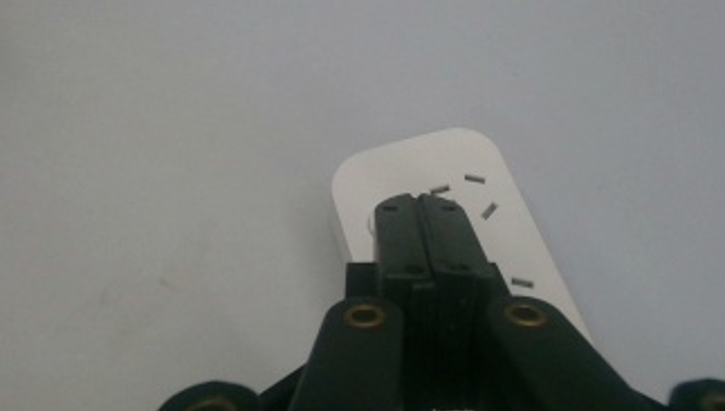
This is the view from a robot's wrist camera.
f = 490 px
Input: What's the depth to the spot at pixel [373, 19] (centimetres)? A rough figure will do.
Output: 26 centimetres, roughly.
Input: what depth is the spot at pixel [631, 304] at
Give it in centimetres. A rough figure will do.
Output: That's 20 centimetres.
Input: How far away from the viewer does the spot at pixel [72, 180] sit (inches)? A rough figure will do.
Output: Approximately 8 inches.
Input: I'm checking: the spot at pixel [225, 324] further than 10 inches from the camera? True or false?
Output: False.
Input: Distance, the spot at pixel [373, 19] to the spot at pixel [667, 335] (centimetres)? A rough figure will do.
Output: Approximately 20 centimetres.
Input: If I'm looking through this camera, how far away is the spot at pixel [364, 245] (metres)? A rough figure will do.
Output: About 0.17 metres from the camera.
